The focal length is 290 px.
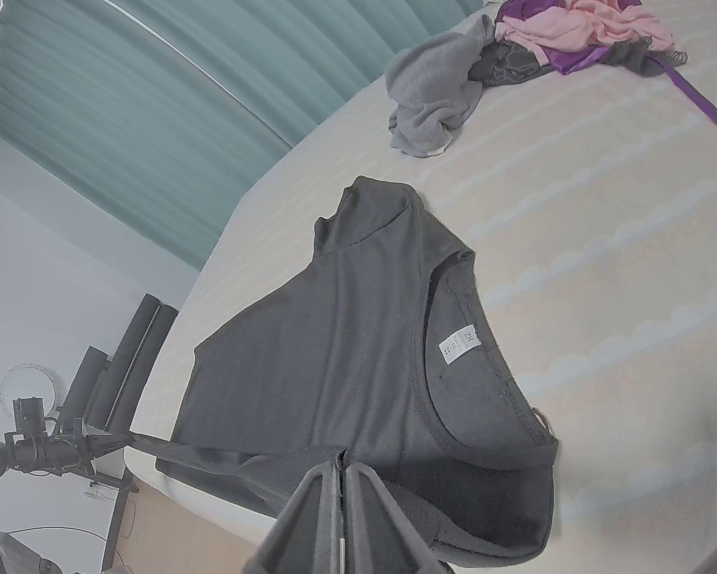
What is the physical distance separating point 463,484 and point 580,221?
213 millimetres

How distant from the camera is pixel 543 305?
0.19 m

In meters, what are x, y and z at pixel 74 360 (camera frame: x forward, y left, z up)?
(1.480, 2.102, -0.489)

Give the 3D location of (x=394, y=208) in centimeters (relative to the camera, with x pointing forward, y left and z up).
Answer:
(36.2, -4.7, 9.9)

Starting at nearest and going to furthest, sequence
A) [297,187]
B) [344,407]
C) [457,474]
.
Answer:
1. [457,474]
2. [344,407]
3. [297,187]

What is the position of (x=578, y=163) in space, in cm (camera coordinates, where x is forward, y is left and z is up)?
(22.6, -20.7, 12.0)

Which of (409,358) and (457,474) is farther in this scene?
(409,358)

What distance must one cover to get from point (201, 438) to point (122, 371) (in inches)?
81.14

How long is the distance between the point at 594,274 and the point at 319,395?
0.851ft

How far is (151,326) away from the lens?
200.3 centimetres

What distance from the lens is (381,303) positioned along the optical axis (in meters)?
0.29

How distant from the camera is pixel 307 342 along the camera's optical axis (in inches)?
13.16

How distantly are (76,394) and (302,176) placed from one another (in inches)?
87.28

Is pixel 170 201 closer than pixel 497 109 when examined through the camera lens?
No

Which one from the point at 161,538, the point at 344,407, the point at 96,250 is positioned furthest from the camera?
the point at 96,250

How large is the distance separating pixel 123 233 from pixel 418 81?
267.4 cm

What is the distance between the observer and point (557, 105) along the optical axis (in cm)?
28.6

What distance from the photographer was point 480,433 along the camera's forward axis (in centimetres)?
16.2

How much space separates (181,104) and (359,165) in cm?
164.3

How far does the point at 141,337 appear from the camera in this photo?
1.91 m

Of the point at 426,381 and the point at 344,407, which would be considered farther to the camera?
the point at 344,407

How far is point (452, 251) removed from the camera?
256mm

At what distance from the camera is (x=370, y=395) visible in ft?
0.77
